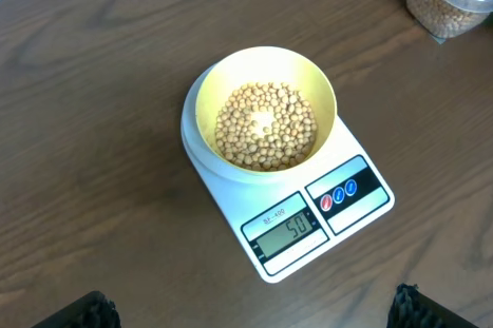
Prompt: In your own frame, how far and which ways do you need to move to touch the pale yellow bowl at 264,63? Measure in cm.
Response: 1.0 centimeters to the right, 3.9 centimeters up and 26.3 centimeters forward to get there.

Prompt: how far forward must the claw go to be level with the white scale at 291,215
Measure in cm.
Response: About 21.2 centimeters along the axis.

Prompt: From the jaws, how far left or right is the white scale at 291,215? Measure in cm.
Response: It's 3.6 centimeters to the right.

